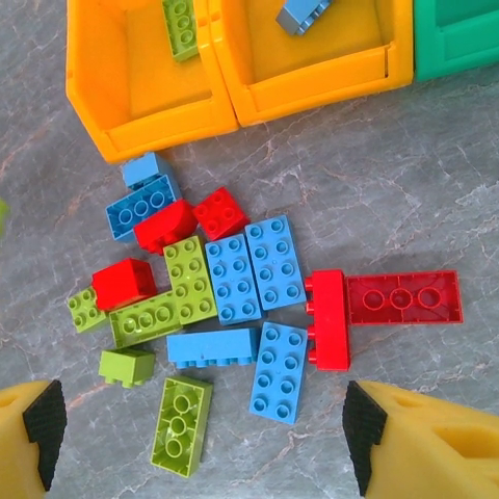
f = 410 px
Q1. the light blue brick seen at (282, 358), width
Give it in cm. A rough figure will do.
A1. 3 centimeters.

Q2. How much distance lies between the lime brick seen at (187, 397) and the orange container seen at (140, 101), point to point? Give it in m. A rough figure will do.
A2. 0.26 meters.

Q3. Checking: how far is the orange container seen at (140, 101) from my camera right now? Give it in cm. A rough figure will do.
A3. 38 centimeters.

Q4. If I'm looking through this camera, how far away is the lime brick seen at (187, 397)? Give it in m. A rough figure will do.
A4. 0.30 meters.

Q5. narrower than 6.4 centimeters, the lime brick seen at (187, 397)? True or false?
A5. True.

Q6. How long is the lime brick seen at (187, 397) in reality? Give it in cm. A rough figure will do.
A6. 7 centimeters.

